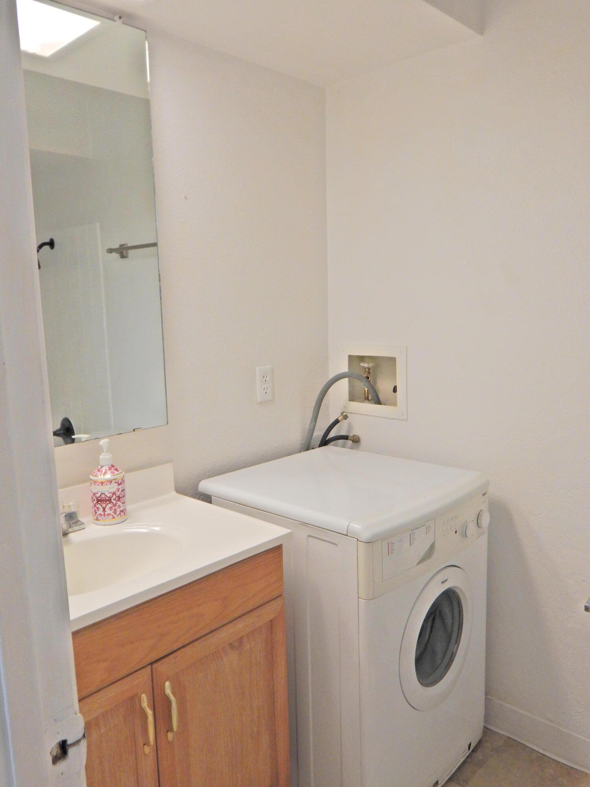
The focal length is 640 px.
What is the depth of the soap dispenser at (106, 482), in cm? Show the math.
Endpoints: (105, 439), (109, 524)
True size ≈ 21.4 cm
Size in pixels = sqrt((109 - 105)^2 + (524 - 439)^2) = 85 px
Distance = focal length * true size / size in pixels = 640 * 21.4 / 85 = 161.1 cm
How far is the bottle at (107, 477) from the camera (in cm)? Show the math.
Endpoints: (104, 439), (110, 524)
True size ≈ 21.3 cm
Size in pixels = sqrt((110 - 104)^2 + (524 - 439)^2) = 85 px
Distance = focal length * true size / size in pixels = 640 * 21.3 / 85 = 160.4 cm
